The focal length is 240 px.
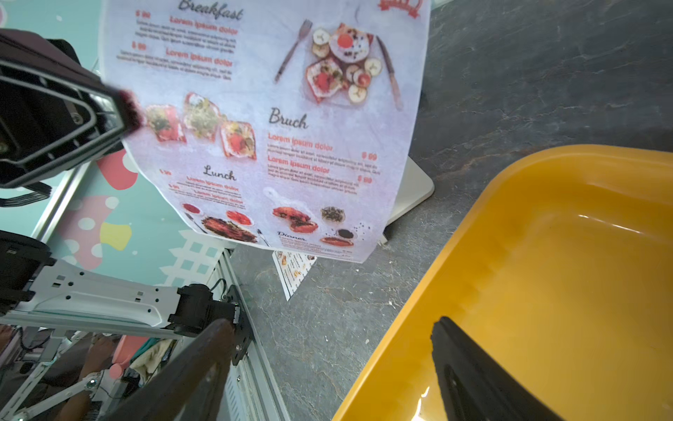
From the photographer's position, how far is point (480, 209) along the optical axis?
0.660ft

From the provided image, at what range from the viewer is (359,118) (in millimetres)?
111

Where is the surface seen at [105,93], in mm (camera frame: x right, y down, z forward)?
(-110, -50, 114)

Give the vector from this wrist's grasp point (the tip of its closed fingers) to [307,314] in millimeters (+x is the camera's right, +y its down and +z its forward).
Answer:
(-40, 126, 310)

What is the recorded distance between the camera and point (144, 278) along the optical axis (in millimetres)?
708

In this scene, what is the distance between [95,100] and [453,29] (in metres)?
0.503

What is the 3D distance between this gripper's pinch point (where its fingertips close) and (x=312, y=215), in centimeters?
6.7

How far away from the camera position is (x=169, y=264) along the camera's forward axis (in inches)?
28.89

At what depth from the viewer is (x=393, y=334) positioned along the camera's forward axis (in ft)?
0.704

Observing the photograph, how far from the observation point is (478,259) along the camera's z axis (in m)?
0.219

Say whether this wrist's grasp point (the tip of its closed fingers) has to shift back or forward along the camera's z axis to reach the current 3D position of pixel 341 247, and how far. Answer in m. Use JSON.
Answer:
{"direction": "forward", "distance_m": 0.068}

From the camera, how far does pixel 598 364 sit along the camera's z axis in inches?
6.55

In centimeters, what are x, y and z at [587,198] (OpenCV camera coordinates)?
(20.4, -0.4, 18.6)

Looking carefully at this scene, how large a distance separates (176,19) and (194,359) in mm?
126

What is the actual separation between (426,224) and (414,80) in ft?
0.778

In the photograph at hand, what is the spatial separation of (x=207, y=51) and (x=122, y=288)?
465 mm

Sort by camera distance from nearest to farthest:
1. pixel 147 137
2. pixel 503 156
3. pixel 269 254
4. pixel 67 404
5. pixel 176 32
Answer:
1. pixel 176 32
2. pixel 147 137
3. pixel 503 156
4. pixel 269 254
5. pixel 67 404

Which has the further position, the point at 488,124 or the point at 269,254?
the point at 269,254

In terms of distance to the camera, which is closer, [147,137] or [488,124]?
[147,137]

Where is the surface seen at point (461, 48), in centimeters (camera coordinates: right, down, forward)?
(21.2, -23.5, 38.2)

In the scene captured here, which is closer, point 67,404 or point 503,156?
point 503,156

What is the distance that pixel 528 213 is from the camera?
212 mm

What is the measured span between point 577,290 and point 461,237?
0.092m

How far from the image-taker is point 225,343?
0.097 metres

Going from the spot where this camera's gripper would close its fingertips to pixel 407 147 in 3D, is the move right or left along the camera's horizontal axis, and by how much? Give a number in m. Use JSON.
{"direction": "right", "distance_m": 0.036}

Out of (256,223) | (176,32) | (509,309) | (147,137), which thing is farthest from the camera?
(509,309)
